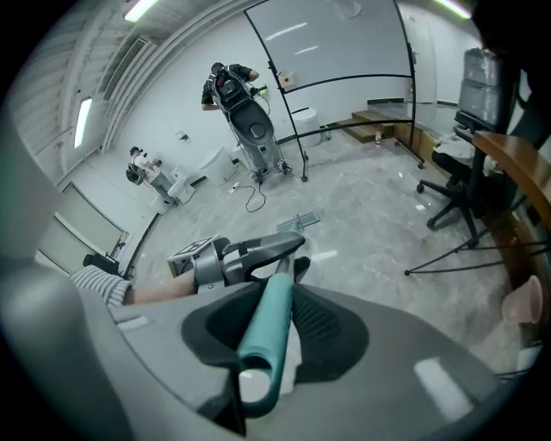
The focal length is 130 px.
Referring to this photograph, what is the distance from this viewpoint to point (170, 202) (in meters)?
2.754

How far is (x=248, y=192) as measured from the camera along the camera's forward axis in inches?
65.57

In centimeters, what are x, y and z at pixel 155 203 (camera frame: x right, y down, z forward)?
(-315.6, -40.6, 265.8)

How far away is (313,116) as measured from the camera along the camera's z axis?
4.809 feet

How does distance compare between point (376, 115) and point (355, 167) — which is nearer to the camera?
point (355, 167)

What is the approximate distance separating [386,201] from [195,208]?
2.637 m

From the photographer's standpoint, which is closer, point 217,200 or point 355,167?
point 355,167

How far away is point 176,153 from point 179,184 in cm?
83.2

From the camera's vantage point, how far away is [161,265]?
1.514 m

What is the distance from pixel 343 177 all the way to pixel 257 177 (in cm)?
107.6

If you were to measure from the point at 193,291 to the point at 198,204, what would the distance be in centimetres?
244.8

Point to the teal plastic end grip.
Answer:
(264,331)

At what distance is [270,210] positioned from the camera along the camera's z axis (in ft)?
4.180

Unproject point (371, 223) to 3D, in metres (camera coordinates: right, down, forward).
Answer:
(0.664, 0.030, 0.793)

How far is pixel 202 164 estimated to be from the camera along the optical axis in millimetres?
1979

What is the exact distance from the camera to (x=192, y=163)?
2.629 m

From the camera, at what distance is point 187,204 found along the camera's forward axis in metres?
2.450

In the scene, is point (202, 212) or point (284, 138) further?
point (284, 138)
